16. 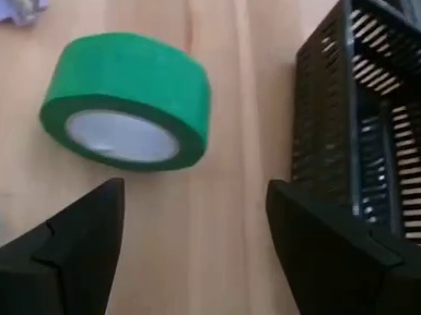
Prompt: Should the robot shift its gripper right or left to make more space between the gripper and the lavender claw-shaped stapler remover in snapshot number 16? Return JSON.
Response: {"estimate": "right"}

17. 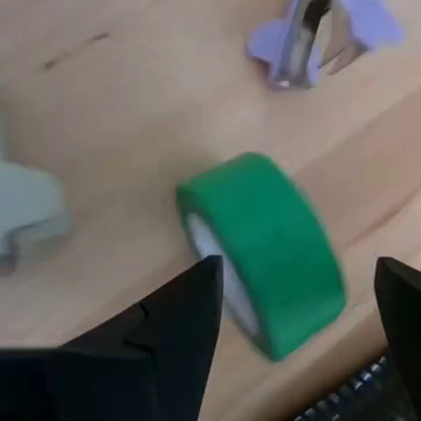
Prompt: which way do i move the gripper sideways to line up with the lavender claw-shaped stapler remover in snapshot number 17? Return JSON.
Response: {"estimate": "right"}

